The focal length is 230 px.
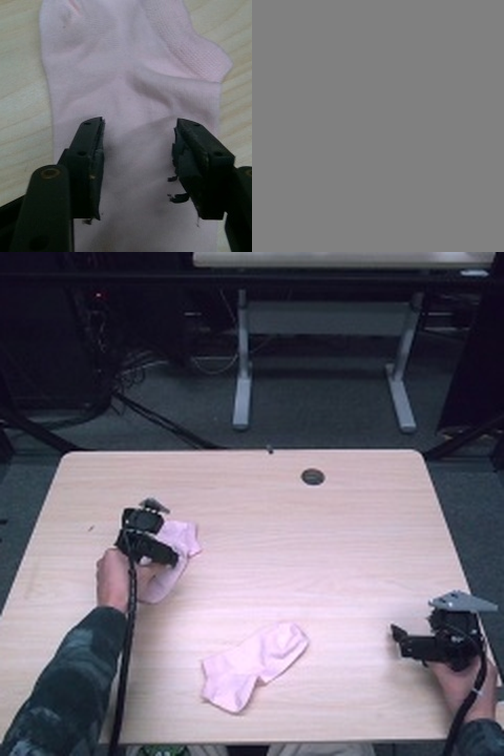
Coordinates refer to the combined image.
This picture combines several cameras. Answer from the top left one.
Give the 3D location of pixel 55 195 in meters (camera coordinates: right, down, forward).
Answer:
(-0.019, 0.018, 0.059)

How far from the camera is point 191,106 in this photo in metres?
0.11

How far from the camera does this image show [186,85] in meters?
0.11

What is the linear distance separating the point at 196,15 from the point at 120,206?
0.357 feet

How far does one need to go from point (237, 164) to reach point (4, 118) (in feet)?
0.39

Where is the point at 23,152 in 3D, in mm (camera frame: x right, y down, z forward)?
(-49, 13, 108)

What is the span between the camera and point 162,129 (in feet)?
0.38

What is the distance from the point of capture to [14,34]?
4.54 inches

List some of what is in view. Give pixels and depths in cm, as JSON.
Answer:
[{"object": "pink sock", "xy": [129, 79], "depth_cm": 11.4}]

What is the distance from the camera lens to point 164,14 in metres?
0.12

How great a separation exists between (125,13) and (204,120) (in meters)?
0.07

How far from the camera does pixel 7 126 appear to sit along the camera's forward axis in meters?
0.11

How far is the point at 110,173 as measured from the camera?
0.11m

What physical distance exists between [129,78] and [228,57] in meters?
0.05

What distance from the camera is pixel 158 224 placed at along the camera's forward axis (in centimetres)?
10.7
